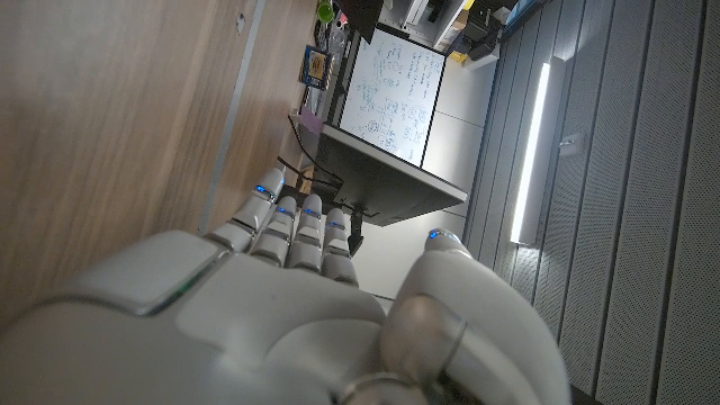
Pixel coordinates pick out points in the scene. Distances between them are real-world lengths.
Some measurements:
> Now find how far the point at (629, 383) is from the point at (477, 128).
Estimated: 200.6 centimetres.
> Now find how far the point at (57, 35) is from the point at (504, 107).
Estimated: 274.7 centimetres.
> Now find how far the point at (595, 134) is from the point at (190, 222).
Estimated: 199.2 centimetres.
